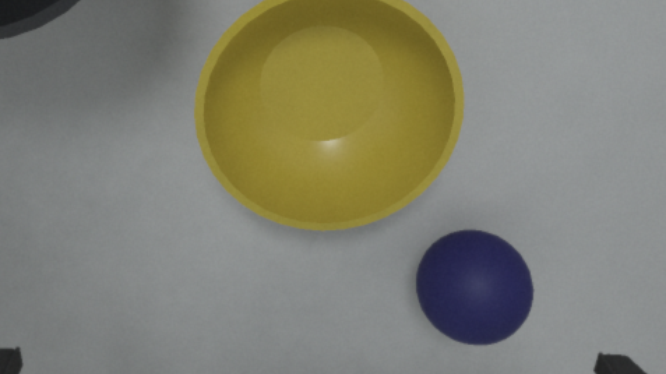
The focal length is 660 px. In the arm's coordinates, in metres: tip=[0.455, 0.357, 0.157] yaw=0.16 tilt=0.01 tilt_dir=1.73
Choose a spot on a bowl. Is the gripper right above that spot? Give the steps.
Bowl: pixel (328, 106)
Going straight down, the gripper lands at: (287, 104)
Error right in the picture ~ 0.015 m
Error up in the picture ~ 0.000 m
Picture right, in the arm's axes = (cos(yaw), sin(yaw)) = (cos(0.16), sin(0.16)) = (0.987, 0.159)
Picture up, in the arm's axes = (-sin(yaw), cos(yaw)) = (-0.159, 0.987)
Move = error right * picture right + error up * picture up = 0.015 * (0.987, 0.159) + 0.000 * (-0.159, 0.987) = (0.015, 0.002) m
Target = tip + move = (0.455, 0.357) + (0.015, 0.002) = (0.470, 0.359) m
Distance to move = sqrt(0.015**2 + 0.002**2) = 0.015 m
Lined up (within 0.02 m)? 0.015 < 0.02, so yes
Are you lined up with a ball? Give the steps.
Ball: pixel (474, 288)
Going straight down, the gripper lands at: (287, 104)
Error right in the picture ~ 0.066 m
Error up in the picture ~ -0.054 m
Picture right, in the arm's axes = (cos(yaw), sin(yaw)) = (cos(0.16), sin(0.16)) = (0.987, 0.159)
Picture up, in the arm's axes = (-sin(yaw), cos(yaw)) = (-0.159, 0.987)
Move = error right * picture right + error up * picture up = 0.066 * (0.987, 0.159) + (-0.054) * (-0.159, 0.987) = (0.074, -0.043) m
Target = tip + move = (0.455, 0.357) + (0.074, -0.043) = (0.529, 0.314) m
Distance to move = sqrt(0.074**2 + (-0.043)**2) = 0.086 m
Lined up (within 0.02 m)? 0.086 >= 0.02, so no
